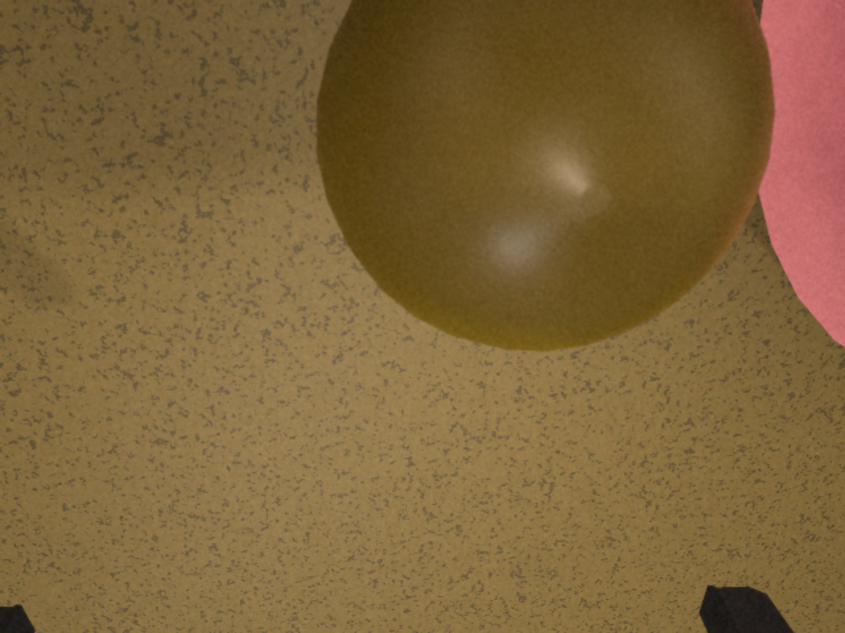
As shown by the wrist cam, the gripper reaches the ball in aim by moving up.
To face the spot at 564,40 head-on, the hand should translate 2.4 centimetres right and 8.1 centimetres up.
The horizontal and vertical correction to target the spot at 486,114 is 1.6 centimetres right and 7.4 centimetres up.
